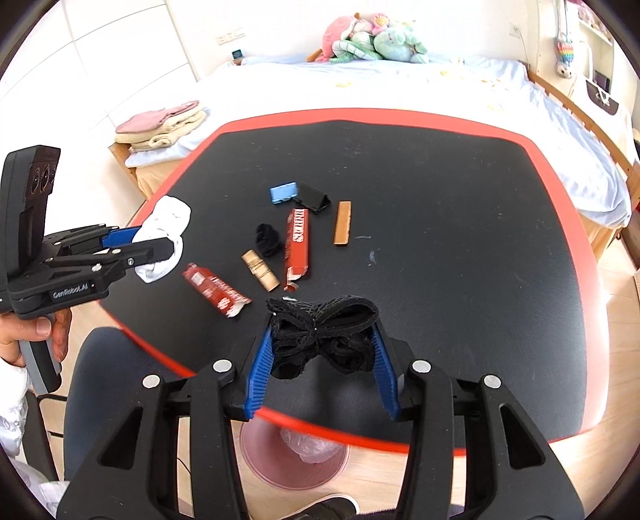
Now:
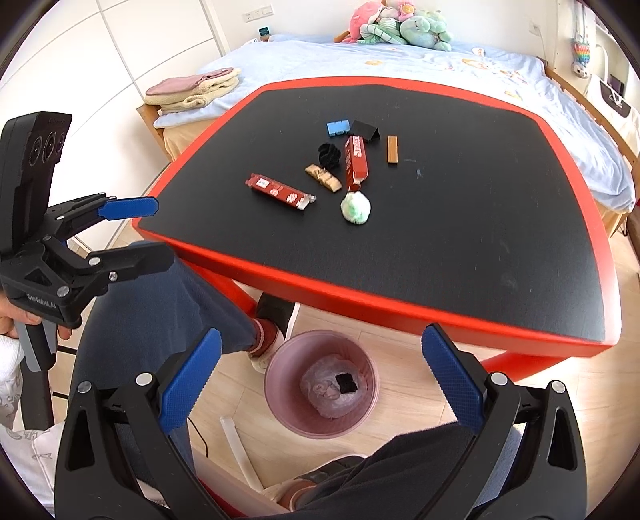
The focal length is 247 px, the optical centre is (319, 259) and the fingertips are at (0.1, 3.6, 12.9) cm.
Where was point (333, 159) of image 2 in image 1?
[270, 246]
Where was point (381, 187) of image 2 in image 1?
[324, 282]
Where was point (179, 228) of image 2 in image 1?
[130, 318]
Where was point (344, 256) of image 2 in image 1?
[275, 378]
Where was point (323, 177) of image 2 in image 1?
[258, 270]
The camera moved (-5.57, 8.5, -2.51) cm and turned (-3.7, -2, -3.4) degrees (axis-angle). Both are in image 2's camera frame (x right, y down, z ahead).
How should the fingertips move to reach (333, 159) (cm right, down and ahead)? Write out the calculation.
Same point in image 1: (270, 246)
Lens distortion: too large to triangulate
Depth ≈ 27.3 cm
Right of the camera ≈ 1.6 cm
Down from the camera ≈ -11.8 cm
From the fingertips = (right, down, depth) - fingertips = (1.6, -11.8, 27.3) - (0.1, 3.6, 12.9) = (1.5, -15.4, 14.4) cm
Is that point where the fingertips would close? no
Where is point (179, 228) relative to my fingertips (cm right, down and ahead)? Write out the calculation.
Same point in image 1: (130, 318)
Lens distortion: too large to triangulate
Depth ≈ 28.1 cm
Right of the camera ≈ -18.1 cm
Down from the camera ≈ -4.0 cm
From the fingertips = (right, down, depth) - fingertips = (-18.1, -4.0, 28.1) - (0.1, 3.6, 12.9) = (-18.2, -7.6, 15.2) cm
Is that point where the fingertips would close? no
